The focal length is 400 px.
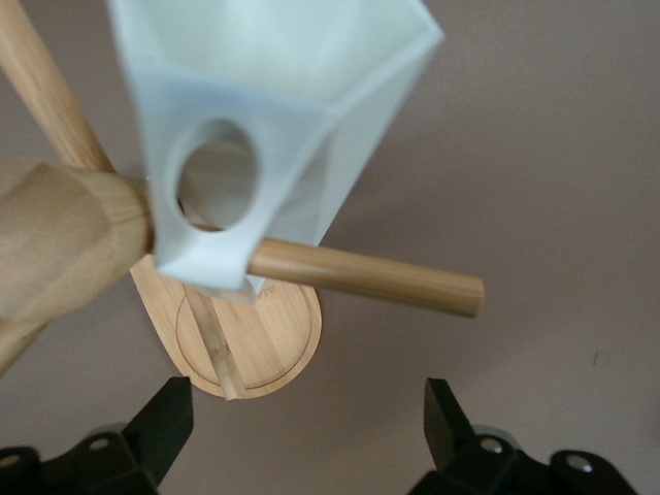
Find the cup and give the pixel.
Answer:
(299, 93)

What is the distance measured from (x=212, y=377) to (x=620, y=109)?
1.681ft

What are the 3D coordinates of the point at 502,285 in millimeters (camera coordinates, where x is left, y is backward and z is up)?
(-184, -433, -36)

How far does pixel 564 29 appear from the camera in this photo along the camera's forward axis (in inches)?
16.03

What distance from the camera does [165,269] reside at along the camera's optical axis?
91 millimetres

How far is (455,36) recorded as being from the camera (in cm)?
37.8

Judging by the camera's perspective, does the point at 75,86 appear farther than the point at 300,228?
Yes

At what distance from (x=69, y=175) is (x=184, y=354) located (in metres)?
0.315

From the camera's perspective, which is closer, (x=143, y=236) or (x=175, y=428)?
(x=143, y=236)

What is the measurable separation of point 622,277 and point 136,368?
0.539 meters

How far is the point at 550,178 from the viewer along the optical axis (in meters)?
0.429

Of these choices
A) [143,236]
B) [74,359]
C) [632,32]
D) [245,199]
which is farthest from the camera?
[632,32]

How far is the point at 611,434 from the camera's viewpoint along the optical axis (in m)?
0.510

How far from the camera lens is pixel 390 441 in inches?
16.74

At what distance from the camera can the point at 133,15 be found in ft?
0.306

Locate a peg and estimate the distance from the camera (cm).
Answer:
[392,282], 8.9 cm

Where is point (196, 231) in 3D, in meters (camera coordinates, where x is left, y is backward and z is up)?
(0.031, -0.092, 0.005)

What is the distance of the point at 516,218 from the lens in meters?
0.425

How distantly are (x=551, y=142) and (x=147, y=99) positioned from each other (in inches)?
17.55

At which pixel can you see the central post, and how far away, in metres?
(62, 238), 0.061 metres
